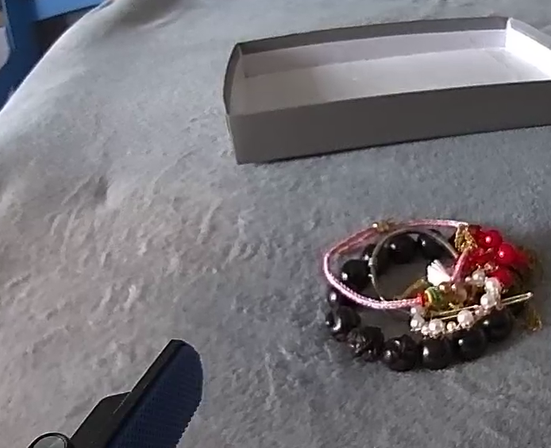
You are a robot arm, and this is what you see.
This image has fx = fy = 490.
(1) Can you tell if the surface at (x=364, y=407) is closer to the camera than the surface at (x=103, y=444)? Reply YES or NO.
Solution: NO
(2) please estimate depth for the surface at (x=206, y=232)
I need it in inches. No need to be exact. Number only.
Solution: 11
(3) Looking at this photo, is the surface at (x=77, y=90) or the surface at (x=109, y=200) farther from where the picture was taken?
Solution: surface at (x=77, y=90)
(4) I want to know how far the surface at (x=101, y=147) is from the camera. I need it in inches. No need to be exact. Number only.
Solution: 15
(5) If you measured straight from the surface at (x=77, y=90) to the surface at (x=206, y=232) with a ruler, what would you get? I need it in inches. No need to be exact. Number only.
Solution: 13
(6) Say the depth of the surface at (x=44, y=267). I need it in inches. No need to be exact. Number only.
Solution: 11
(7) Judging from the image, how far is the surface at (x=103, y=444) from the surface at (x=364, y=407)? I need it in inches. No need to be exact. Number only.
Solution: 4
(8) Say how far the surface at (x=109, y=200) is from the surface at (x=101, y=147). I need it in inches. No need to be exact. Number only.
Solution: 3
